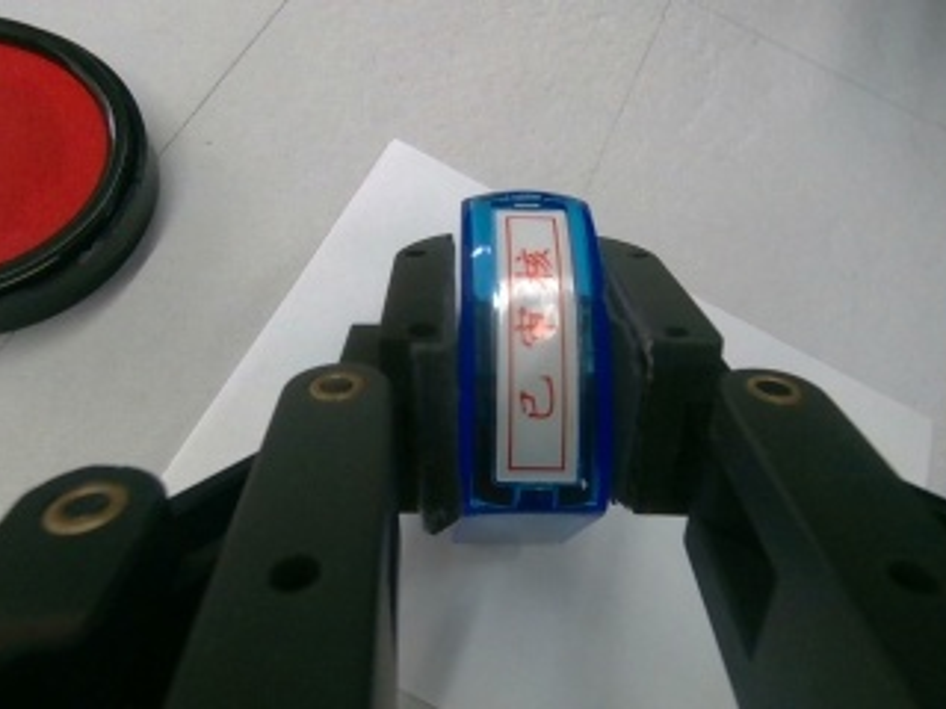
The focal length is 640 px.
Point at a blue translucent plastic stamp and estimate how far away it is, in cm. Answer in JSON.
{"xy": [533, 358], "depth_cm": 8.9}
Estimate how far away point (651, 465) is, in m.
0.09
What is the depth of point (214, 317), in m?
0.13
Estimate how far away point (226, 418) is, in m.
0.13
